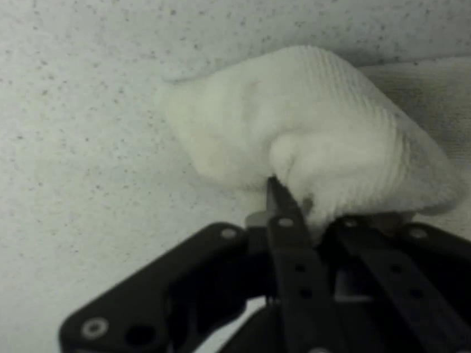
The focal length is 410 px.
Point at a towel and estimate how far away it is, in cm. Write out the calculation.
Pixel: (287, 116)
Edge pixels: (290, 192), (353, 67)
Span in the image = √((353 - 290)² + (192 - 67)²) = 140 px
Physical span ≈ 5.0 cm
Distance from the camera = focal length × physical span / span in the image = 410 × 5.0 / 140 = 14.6 cm
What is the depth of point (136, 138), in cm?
22.5
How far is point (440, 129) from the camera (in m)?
0.178
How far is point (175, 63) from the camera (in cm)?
19.6
